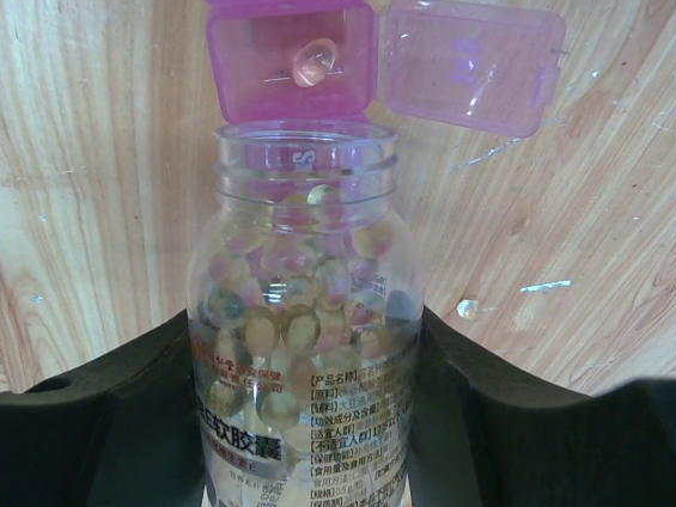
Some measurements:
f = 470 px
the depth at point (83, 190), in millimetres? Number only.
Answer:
143
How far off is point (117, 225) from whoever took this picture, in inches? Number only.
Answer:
6.0
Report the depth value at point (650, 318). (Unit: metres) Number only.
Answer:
0.262
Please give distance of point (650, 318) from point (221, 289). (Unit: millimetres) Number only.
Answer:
265
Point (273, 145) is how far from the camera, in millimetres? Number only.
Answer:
80
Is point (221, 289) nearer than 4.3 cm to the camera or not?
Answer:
nope
